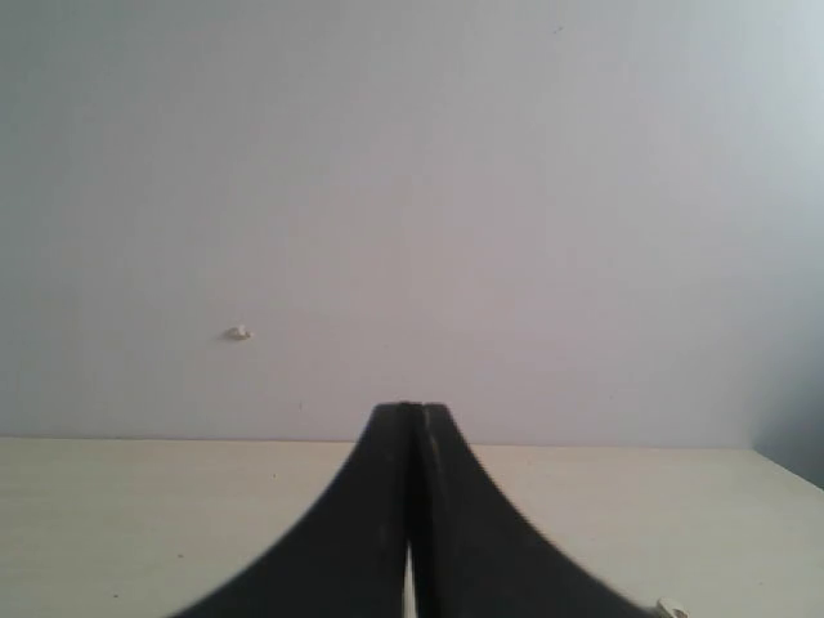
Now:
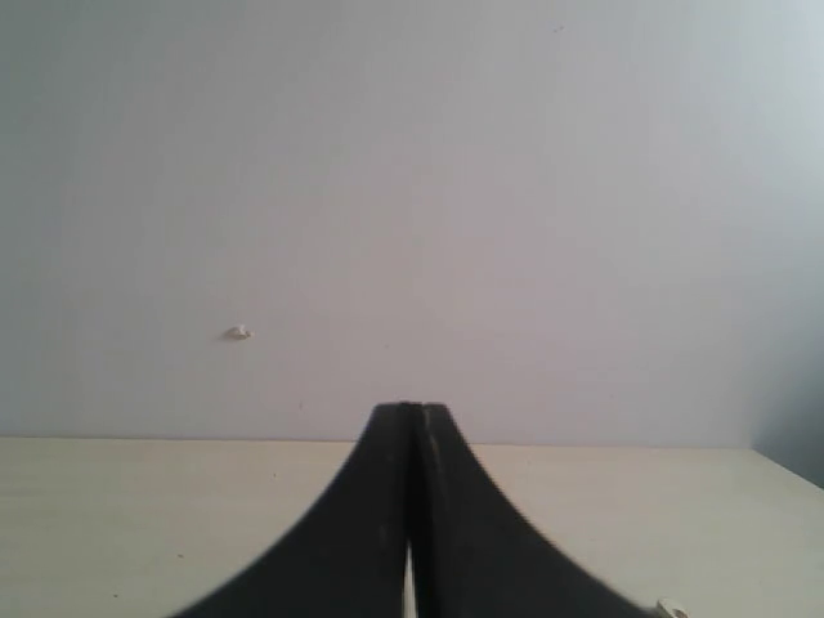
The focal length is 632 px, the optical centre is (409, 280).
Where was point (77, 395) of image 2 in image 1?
[77, 396]
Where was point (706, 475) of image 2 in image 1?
[705, 475]
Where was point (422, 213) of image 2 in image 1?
[422, 213]
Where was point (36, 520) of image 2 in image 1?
[36, 521]
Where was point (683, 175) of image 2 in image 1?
[681, 176]
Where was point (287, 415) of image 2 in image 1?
[287, 415]
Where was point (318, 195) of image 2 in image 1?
[317, 195]
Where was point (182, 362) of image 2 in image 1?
[181, 363]
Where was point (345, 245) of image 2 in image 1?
[344, 245]
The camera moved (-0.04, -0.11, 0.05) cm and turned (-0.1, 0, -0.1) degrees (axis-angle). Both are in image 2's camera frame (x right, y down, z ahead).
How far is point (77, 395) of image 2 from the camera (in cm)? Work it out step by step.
In image 1: (77, 396)
Lens distortion: small
Without the rotation = (77, 396) rotated by (0.1, 0, 0.1) degrees = (77, 394)
Parallax in y = 394 - 395 = -1 px, too small to triangulate
Estimated depth: about 65.2 cm
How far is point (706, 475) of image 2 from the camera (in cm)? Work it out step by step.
In image 1: (705, 475)
Lens distortion: small
Without the rotation = (705, 475) rotated by (0.1, 0, 0.1) degrees = (705, 474)
Parallax in x = 705 - 706 = -1 px, too small to triangulate
Estimated depth: about 76.8 cm
